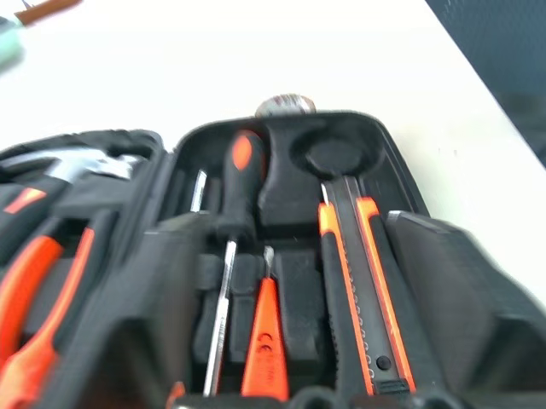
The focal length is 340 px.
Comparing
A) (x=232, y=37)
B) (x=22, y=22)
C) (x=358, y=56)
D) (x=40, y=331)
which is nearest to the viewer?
(x=40, y=331)

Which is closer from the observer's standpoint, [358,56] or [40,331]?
[40,331]

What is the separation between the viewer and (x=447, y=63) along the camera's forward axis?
0.310 m

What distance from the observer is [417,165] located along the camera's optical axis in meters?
0.223

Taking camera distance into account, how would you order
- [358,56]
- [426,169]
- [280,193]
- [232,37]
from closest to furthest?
[280,193] → [426,169] → [358,56] → [232,37]

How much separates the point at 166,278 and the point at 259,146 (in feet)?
0.521

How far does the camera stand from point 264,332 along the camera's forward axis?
0.455 ft

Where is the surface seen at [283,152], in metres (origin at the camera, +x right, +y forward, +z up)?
(0.007, 0.212, 0.034)

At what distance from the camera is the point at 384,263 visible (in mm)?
151

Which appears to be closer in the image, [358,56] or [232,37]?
[358,56]

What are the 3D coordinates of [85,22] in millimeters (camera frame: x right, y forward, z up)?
(-314, 553, 310)

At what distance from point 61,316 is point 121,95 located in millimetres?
270

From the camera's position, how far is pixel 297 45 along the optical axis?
1.235 ft

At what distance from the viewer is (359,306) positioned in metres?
0.142

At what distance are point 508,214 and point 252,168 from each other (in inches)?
5.88

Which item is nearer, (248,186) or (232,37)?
(248,186)

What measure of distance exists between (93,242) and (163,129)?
148 millimetres

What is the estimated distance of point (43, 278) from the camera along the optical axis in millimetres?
167

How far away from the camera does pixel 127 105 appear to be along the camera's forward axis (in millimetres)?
332

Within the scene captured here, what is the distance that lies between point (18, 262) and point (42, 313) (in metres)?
0.035

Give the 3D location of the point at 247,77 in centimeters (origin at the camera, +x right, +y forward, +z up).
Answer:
(-2.5, 33.8, 13.1)

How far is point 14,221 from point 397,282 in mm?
209

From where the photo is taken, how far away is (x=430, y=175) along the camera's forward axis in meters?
0.216
